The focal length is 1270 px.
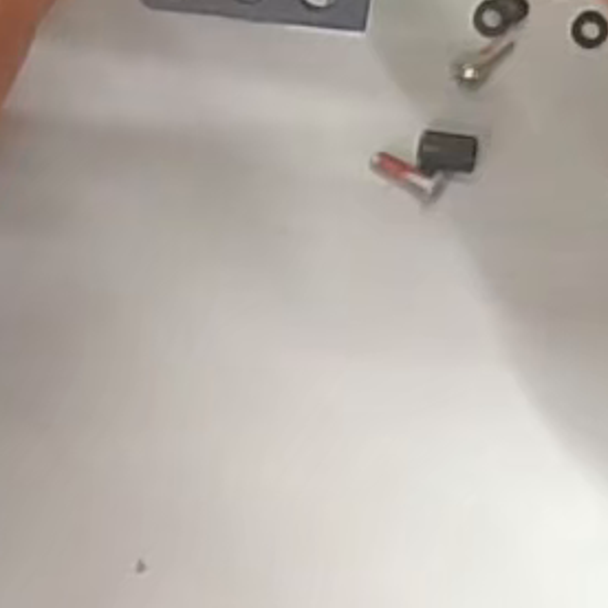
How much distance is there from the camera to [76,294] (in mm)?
227

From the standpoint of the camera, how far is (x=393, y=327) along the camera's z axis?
23.5cm

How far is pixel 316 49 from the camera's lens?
0.238m

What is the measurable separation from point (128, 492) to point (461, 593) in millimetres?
63

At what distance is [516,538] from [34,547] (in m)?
0.087

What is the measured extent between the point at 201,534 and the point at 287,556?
0.016 m

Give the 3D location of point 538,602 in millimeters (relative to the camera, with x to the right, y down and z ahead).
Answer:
(43, 55, 231)

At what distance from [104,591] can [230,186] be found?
0.076 metres

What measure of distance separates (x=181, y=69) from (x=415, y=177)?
0.154ft

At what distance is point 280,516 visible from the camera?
0.746ft

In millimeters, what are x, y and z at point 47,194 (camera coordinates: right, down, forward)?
(-46, -19, 228)

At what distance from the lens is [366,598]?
228mm

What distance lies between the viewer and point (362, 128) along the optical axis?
0.778 ft

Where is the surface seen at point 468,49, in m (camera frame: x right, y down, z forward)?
(0.030, -0.047, 0.239)

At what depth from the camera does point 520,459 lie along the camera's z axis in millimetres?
234

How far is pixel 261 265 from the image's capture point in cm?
23.3

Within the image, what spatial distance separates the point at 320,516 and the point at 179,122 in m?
0.076

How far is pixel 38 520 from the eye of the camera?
0.723 feet
